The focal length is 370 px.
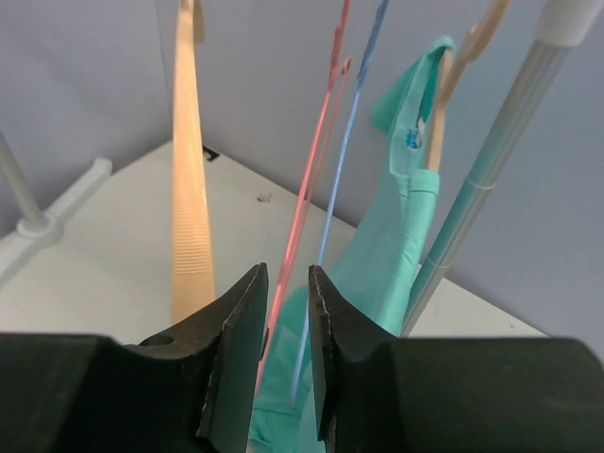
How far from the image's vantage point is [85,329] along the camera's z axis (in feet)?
1.70

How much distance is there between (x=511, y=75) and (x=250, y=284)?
46.7 cm

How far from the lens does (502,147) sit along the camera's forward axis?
0.26 m

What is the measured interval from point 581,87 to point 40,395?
0.54 metres

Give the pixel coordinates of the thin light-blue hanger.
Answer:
(344, 142)

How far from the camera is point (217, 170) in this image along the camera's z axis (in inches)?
30.58

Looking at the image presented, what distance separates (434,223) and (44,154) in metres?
0.67

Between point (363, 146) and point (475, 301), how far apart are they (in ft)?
1.10

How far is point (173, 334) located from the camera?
0.254 ft

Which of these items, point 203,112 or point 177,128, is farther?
point 203,112

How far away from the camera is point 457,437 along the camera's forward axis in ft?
0.10

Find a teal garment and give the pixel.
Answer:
[392, 245]

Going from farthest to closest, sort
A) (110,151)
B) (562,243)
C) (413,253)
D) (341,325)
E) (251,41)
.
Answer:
(110,151) > (251,41) > (562,243) > (413,253) > (341,325)

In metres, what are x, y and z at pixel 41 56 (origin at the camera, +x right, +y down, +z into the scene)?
(-0.387, -0.261, 0.543)

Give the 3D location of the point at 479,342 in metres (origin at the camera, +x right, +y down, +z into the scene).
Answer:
(0.017, 0.011, 0.035)

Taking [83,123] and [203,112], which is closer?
[83,123]

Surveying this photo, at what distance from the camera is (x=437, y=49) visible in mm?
334

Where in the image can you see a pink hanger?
[304, 189]

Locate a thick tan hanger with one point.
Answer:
(189,189)

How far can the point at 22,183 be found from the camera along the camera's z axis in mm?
524

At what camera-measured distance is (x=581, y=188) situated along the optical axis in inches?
18.48
